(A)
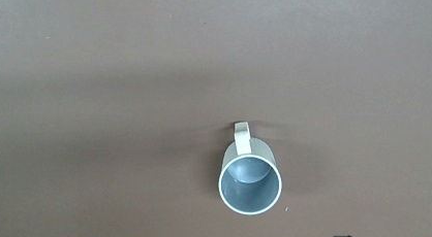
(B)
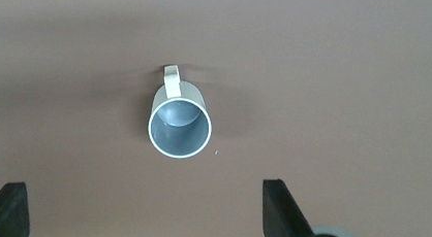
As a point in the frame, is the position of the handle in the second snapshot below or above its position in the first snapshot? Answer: above
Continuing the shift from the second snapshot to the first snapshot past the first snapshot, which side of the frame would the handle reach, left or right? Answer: right
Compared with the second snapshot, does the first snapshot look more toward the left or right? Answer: left
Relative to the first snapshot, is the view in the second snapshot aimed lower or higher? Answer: lower
